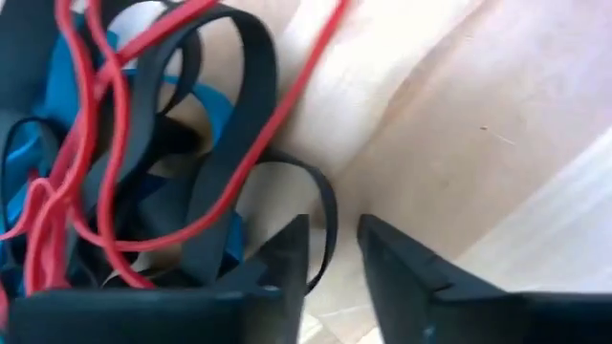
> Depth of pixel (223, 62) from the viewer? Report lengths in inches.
4.3 in, roughly.
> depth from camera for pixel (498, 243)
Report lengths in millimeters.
Roughly 96 mm.
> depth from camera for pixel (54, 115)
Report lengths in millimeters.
The camera is 104 mm from pixel (54, 115).
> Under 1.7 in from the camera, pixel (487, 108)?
no
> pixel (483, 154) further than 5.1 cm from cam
yes
